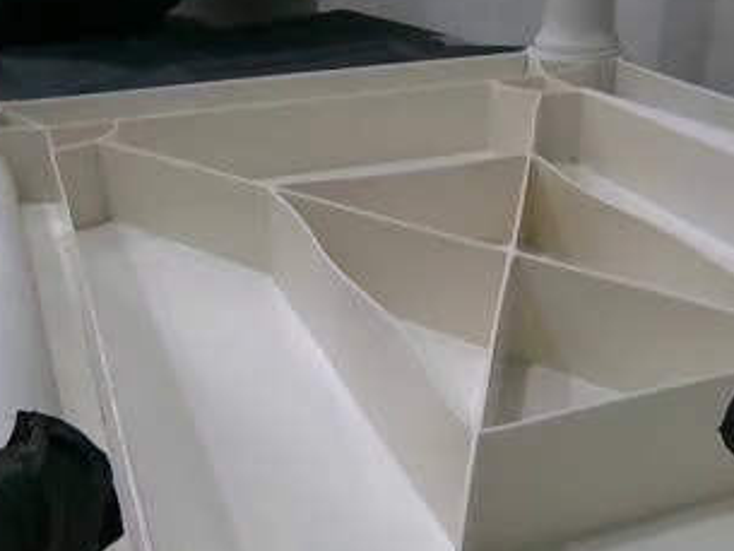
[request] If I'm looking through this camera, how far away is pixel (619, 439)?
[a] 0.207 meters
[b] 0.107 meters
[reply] [a] 0.207 meters
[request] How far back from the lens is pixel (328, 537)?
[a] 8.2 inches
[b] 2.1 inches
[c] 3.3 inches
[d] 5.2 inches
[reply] [a] 8.2 inches
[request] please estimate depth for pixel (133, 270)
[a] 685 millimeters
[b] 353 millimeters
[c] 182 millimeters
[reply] [b] 353 millimeters
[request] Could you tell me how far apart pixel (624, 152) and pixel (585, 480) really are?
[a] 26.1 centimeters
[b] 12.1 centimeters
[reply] [a] 26.1 centimeters
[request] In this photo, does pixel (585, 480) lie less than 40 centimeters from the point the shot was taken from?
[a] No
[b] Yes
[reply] [b] Yes
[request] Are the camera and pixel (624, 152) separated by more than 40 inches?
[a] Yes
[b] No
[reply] [b] No
